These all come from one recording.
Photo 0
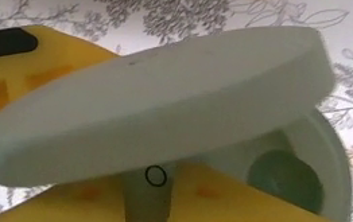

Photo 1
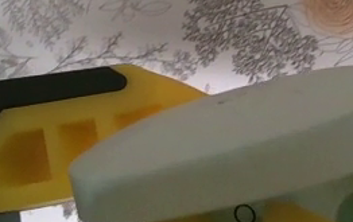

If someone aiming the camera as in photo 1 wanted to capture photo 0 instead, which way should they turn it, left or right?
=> right
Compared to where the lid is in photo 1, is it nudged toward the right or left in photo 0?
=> left
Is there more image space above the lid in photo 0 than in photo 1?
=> no
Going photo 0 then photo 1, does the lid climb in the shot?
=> no
